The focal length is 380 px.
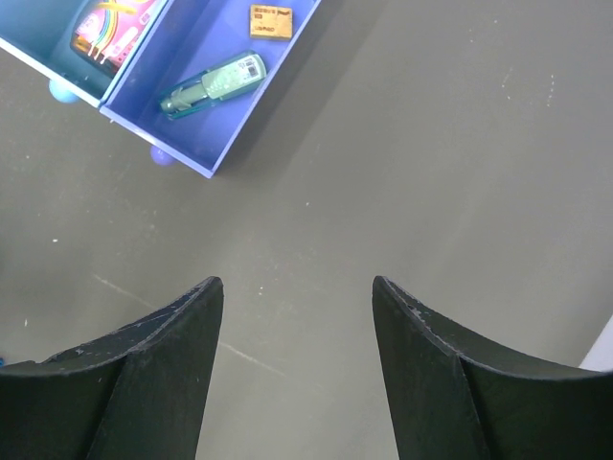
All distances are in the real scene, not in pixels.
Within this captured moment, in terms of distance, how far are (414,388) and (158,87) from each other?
283 millimetres

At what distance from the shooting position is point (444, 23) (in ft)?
1.06

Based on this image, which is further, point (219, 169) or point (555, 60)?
point (555, 60)

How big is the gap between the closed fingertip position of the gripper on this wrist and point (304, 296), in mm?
193

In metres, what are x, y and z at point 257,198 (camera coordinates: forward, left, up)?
(0.319, 0.042, 0.029)

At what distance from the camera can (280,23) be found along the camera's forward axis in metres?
0.29

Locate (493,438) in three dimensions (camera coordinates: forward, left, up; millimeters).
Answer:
(60, -30, -33)

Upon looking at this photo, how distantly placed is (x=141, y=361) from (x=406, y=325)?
66 mm

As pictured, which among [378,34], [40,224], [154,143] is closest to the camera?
[154,143]

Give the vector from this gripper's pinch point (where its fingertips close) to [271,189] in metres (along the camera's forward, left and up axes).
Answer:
(0.171, 0.026, 0.057)

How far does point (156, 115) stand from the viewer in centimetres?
29.1

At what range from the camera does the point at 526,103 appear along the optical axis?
0.35m

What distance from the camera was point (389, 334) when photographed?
11.9cm

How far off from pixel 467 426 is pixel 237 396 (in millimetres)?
312

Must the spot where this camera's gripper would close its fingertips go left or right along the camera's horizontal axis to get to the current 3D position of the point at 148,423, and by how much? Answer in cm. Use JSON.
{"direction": "left", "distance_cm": 2.9}

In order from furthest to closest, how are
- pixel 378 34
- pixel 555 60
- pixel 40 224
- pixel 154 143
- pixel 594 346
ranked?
pixel 594 346 → pixel 555 60 → pixel 378 34 → pixel 40 224 → pixel 154 143

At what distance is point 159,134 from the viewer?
0.965 ft

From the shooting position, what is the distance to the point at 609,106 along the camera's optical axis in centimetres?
36.2

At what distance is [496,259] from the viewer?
0.37 m

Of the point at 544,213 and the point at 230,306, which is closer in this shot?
the point at 230,306

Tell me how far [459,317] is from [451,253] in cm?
6.6

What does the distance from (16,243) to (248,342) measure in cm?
20.2

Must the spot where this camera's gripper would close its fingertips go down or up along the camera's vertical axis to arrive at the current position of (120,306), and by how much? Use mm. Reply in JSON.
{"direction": "down", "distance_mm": 41}

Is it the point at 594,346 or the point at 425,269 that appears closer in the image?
the point at 425,269

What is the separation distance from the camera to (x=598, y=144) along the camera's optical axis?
1.201 ft

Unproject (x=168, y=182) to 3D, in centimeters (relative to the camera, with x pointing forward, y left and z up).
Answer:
(30.5, 11.3, 4.1)

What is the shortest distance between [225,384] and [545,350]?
330 mm
